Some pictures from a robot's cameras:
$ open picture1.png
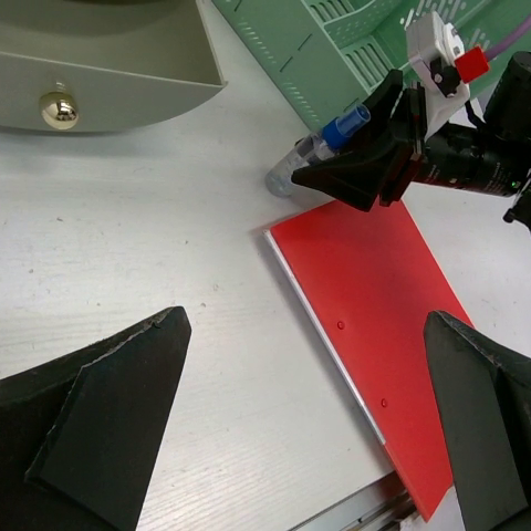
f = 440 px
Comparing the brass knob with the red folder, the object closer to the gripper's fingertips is the brass knob.
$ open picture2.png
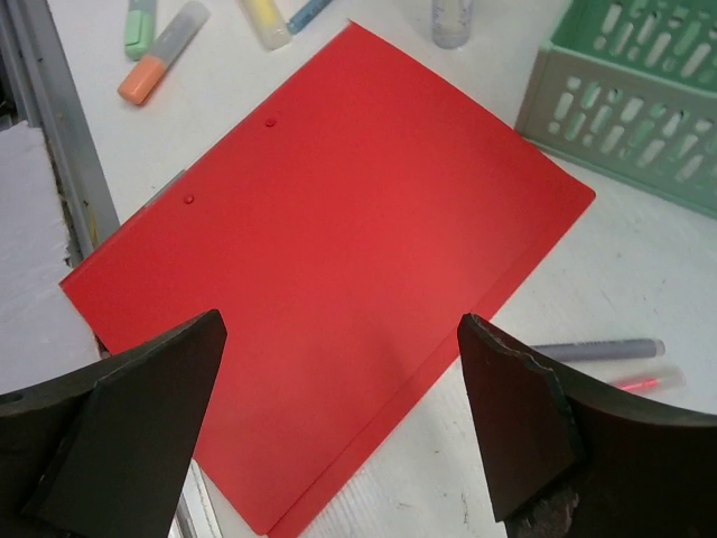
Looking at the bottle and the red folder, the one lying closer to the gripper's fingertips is the red folder.
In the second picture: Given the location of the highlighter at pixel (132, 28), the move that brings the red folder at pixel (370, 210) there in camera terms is 21.9 cm to the left, 18.3 cm up and 8.8 cm forward.
